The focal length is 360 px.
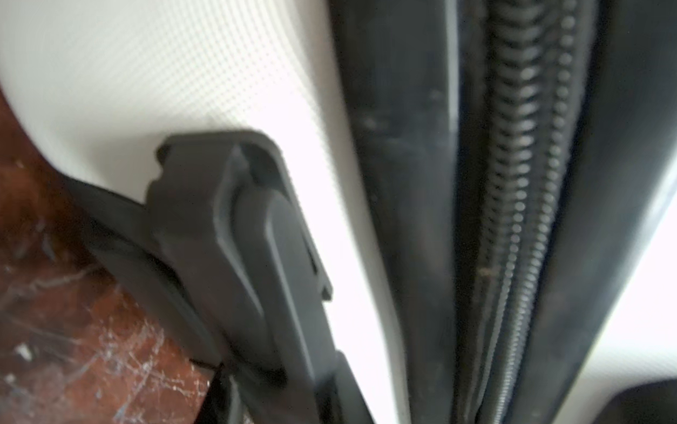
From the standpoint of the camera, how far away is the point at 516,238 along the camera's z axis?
6.2 cm

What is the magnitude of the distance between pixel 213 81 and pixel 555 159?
0.050m

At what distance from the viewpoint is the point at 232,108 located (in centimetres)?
5.2

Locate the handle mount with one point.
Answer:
[246, 271]

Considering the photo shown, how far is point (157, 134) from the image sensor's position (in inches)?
2.14

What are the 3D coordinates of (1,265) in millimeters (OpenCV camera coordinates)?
(-83, 12, 80)

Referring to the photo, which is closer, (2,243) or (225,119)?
(225,119)

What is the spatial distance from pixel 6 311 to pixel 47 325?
12 millimetres

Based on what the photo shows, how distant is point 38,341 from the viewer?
0.090 m

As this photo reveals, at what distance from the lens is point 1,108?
3.06 inches

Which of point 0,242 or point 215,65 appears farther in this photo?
point 0,242

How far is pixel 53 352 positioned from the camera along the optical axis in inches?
3.72

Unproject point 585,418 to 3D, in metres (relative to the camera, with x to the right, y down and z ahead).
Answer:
(0.051, 0.040, 0.091)

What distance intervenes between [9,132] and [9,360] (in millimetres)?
53

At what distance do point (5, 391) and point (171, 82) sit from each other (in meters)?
0.087

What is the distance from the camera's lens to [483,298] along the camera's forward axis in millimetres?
69

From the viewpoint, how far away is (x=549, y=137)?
0.179 feet

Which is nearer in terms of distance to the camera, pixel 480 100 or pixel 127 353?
pixel 480 100
